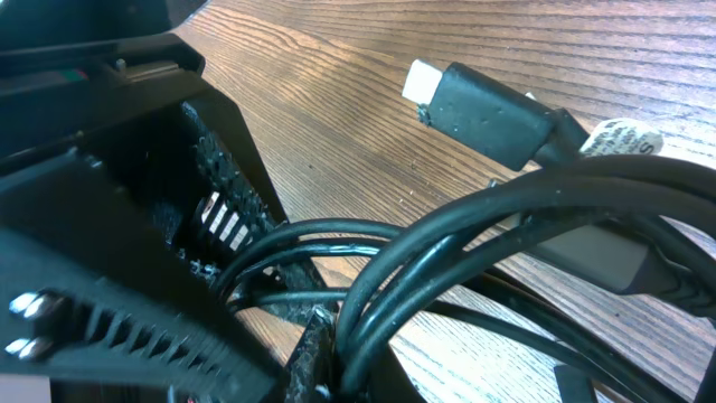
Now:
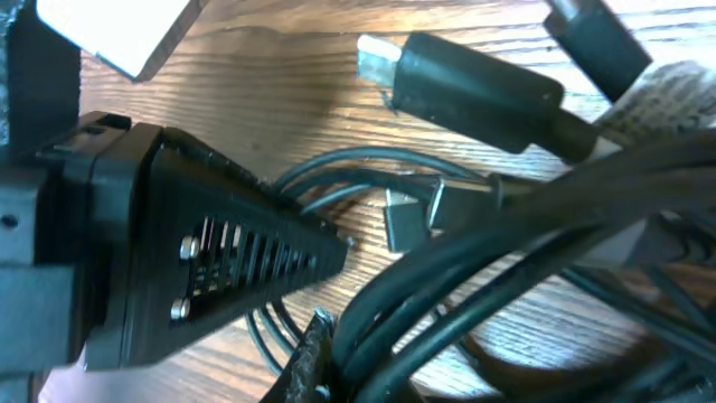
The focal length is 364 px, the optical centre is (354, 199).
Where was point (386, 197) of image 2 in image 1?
hidden
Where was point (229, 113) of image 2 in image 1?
[401, 135]
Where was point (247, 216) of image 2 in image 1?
moved
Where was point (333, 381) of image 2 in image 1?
on the gripper
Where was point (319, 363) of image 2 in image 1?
on the gripper
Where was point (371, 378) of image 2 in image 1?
on the gripper
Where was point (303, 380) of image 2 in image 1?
on the gripper
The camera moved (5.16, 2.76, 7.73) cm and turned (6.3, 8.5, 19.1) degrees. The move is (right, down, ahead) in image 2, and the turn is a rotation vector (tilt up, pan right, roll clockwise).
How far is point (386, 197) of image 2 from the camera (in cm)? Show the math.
Same point in image 1: hidden, so can't triangulate
Depth ≈ 14.7 cm
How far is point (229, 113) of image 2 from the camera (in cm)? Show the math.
Same point in image 1: (401, 135)
Lens distortion: small
With the camera's turn undone = (401, 135) rotated by (-6.3, -8.5, -19.1) degrees = (331, 172)
Parallax in x = 331 - 229 = 102 px
Pixels from centre = 331 - 354 = -23 px
Depth = (focal length × move right - pixels from centre × move ahead) / parallax = (364 × 5.16 - (-23) × 7.73) / 102 = (1878.24 - (-177.79)) / 102 = 2056.03 / 102 = 20.2 cm
